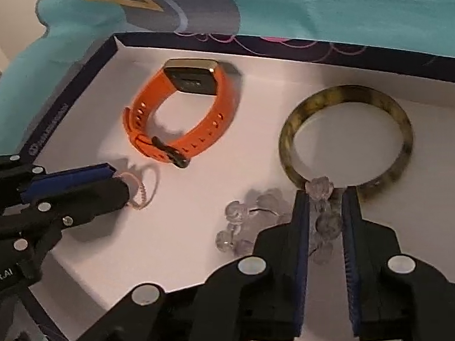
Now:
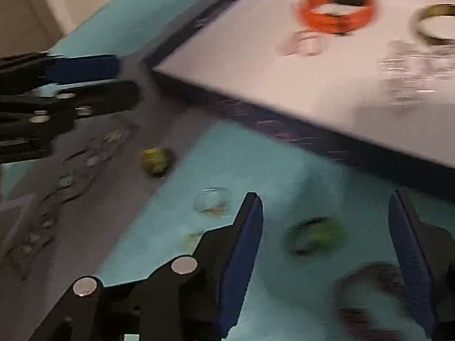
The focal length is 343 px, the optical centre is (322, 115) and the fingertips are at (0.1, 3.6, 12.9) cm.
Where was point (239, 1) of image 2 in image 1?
[77, 102]
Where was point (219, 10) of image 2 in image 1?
[54, 122]
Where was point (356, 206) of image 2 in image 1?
out of view
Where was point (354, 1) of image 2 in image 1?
[207, 91]
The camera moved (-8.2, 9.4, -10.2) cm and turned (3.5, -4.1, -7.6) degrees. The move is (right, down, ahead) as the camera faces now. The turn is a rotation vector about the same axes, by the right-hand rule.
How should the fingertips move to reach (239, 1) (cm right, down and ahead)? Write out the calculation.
Same point in image 1: (77, 102)
Lens distortion: too large to triangulate
Estimated depth ≈ 32.9 cm
Right of the camera ≈ -8.5 cm
Down from the camera ≈ -11.6 cm
From the fingertips = (right, down, depth) - fingertips = (-8.5, -11.6, 32.9) - (0.1, 3.6, 12.9) = (-8.6, -15.2, 20.0) cm
Between the fingers? no
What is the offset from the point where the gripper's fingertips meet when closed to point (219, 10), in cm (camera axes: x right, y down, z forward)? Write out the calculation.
Same point in image 1: (54, 122)
Lens distortion: too large to triangulate
Estimated depth ≈ 30.8 cm
Right of the camera ≈ -10.0 cm
Down from the camera ≈ -10.1 cm
From the fingertips = (right, down, depth) - fingertips = (-10.0, -10.1, 30.8) - (0.1, 3.6, 12.9) = (-10.1, -13.7, 17.9) cm
Between the fingers? no
